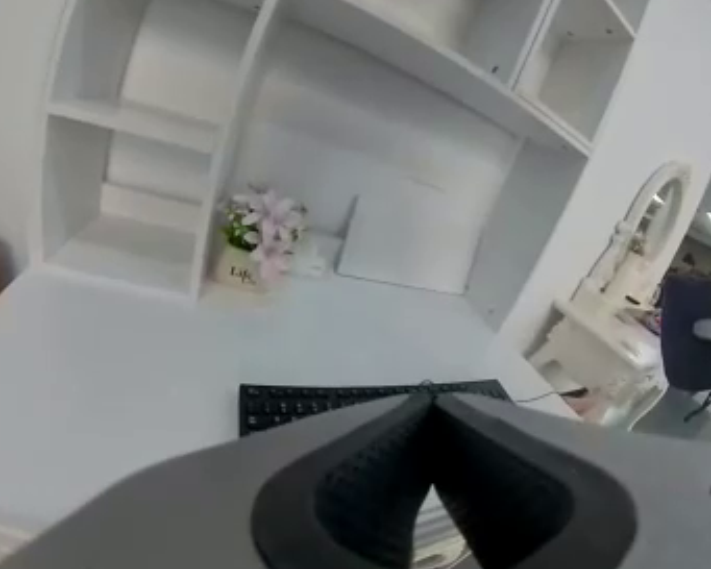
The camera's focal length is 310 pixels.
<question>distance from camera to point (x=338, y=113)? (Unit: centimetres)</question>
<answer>About 63.5 cm from the camera.</answer>
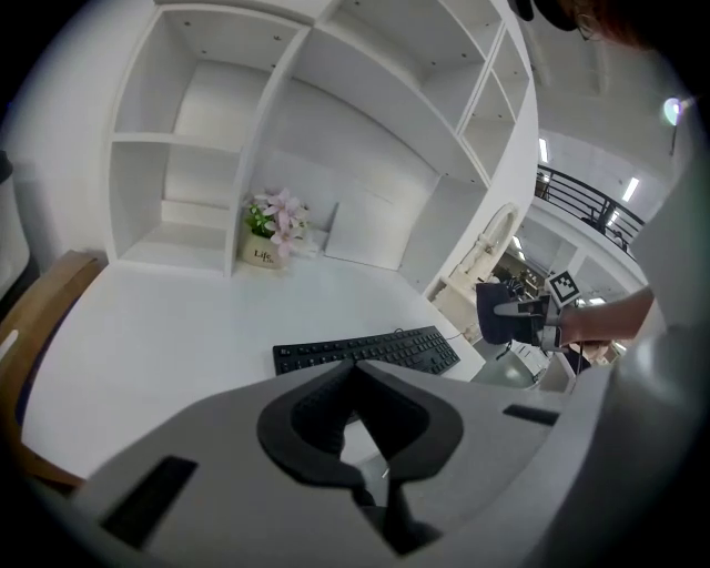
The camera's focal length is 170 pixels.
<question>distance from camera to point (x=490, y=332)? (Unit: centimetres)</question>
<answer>About 30.8 cm from the camera.</answer>
